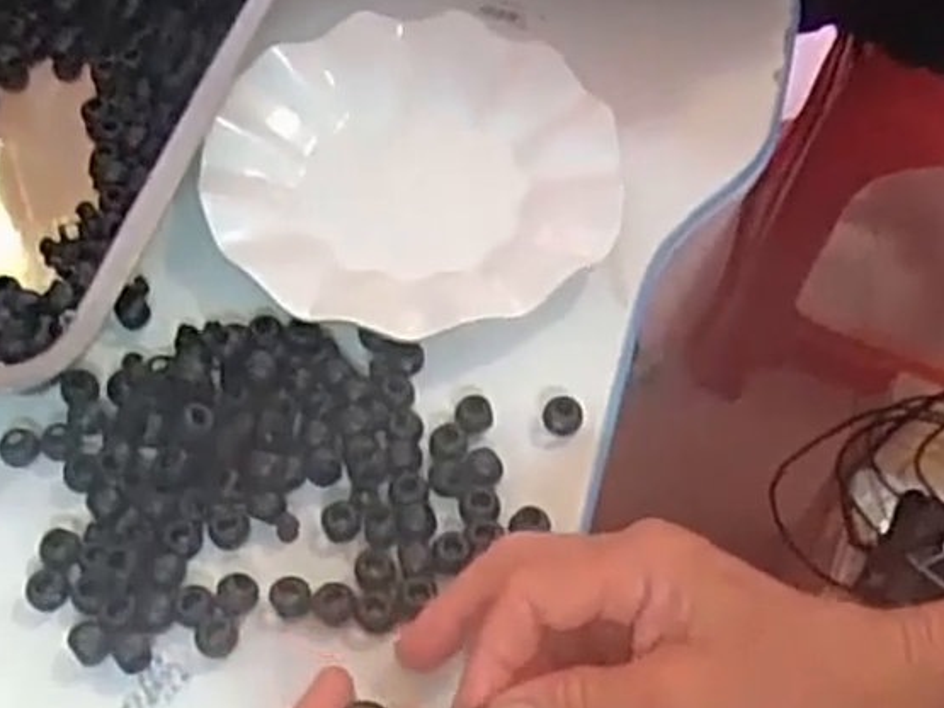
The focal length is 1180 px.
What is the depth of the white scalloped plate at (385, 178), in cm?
53.5
